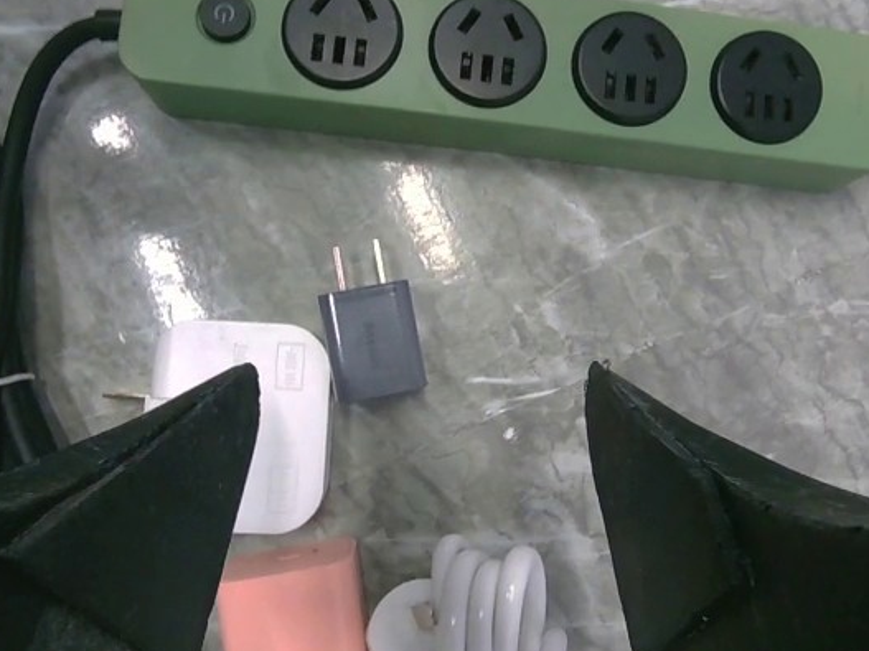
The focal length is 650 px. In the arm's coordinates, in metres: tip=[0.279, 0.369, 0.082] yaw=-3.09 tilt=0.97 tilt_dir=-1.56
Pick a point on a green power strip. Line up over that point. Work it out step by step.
Green power strip: at (221, 23)
Spot straight below the gripper: (415, 376)
Error right in the picture ≈ -0.059 m
Error up in the picture ≈ 0.105 m
Picture right, in the arm's axes = (cos(yaw), sin(yaw)) = (cos(-3.09), sin(-3.09)) = (-0.999, -0.052)
Picture up, in the arm's axes = (-sin(yaw), cos(yaw)) = (0.052, -0.999)
Move = error right * picture right + error up * picture up = -0.059 * (-0.999, -0.052) + 0.105 * (0.052, -0.999) = (0.064, -0.102) m
Goal = tip + move = (0.279, 0.369) + (0.064, -0.102) = (0.343, 0.267) m
Length of the move = sqrt(0.064^2 + (-0.102)^2) = 0.120 m
Lined up before moving (within 0.02 m)? 0.120 >= 0.02, so no
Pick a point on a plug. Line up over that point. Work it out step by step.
Plug: at (368, 320)
Spot straight below the gripper: (415, 376)
Error right in the picture ≈ -0.014 m
Error up in the picture ≈ 0.017 m
Picture right, in the arm's axes = (cos(yaw), sin(yaw)) = (cos(-3.09), sin(-3.09)) = (-0.999, -0.052)
Picture up, in the arm's axes = (-sin(yaw), cos(yaw)) = (0.052, -0.999)
Move = error right * picture right + error up * picture up = -0.014 * (-0.999, -0.052) + 0.017 * (0.052, -0.999) = (0.015, -0.016) m
Goal = tip + move = (0.279, 0.369) + (0.015, -0.016) = (0.294, 0.353) m
Length of the move = sqrt(0.015^2 + (-0.016)^2) = 0.022 m
Lined up before moving (within 0.02 m)? 0.022 >= 0.02, so no
